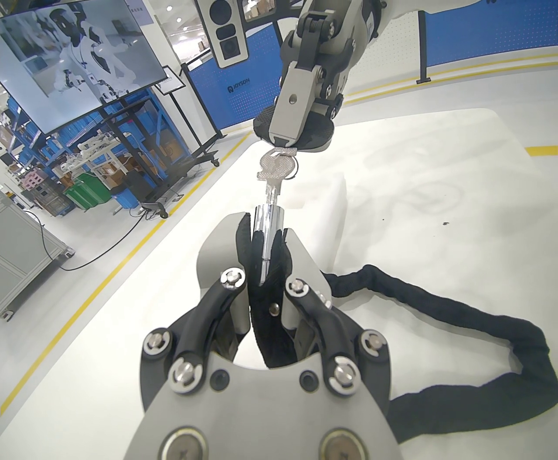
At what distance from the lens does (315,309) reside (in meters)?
0.080

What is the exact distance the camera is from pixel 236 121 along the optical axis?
3.425 meters

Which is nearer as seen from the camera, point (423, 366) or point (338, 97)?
point (423, 366)

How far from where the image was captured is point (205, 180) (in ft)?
7.922

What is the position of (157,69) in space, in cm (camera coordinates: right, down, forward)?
(-116.2, -174.5, 209.7)

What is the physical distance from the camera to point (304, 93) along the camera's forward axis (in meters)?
0.139

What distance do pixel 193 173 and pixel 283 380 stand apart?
3.054 m

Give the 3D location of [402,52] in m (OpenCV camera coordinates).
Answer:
(1.458, -1.953, 2.087)

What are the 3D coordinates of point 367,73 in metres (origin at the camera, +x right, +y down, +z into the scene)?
(1.185, -1.884, 2.348)

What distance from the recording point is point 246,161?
586 millimetres

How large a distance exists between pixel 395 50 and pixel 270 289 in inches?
123.76

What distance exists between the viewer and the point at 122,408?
0.676ft

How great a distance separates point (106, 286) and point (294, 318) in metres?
2.005

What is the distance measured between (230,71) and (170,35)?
40.49 inches

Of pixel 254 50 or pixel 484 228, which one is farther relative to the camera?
pixel 254 50

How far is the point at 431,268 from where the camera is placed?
0.211m

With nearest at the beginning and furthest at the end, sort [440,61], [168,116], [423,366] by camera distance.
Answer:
[423,366] → [440,61] → [168,116]

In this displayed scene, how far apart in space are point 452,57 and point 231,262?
3.259m

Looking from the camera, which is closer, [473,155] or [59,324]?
[473,155]

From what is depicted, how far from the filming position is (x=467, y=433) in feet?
0.386

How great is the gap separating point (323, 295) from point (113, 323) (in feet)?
1.159

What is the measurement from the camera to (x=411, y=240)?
0.798 ft

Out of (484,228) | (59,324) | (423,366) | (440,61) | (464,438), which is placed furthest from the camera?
(440,61)
